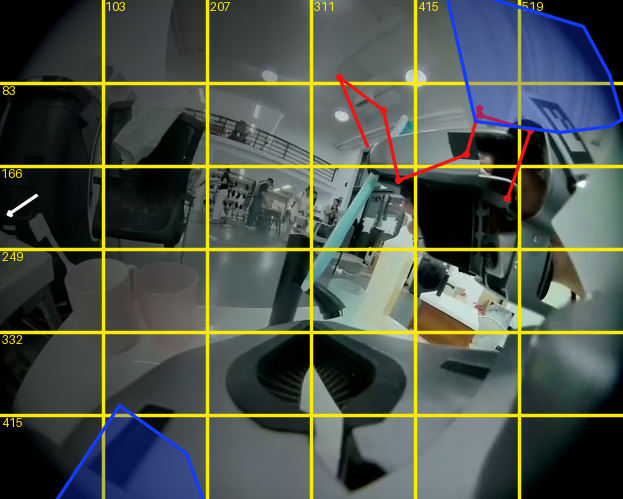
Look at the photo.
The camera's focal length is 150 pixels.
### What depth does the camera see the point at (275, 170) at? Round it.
Depth: 17 feet.

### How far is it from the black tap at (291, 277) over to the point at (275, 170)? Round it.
Roughly 20 feet.

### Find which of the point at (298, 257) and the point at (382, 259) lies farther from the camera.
The point at (382, 259) is the more distant one.

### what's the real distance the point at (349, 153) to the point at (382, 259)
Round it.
My estimate is 24 feet.

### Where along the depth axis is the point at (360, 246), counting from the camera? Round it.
17 feet or so.

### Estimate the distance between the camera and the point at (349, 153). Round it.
About 19 feet.

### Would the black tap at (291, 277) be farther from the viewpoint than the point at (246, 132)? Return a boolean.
False

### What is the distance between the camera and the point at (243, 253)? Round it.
7 feet from the camera.

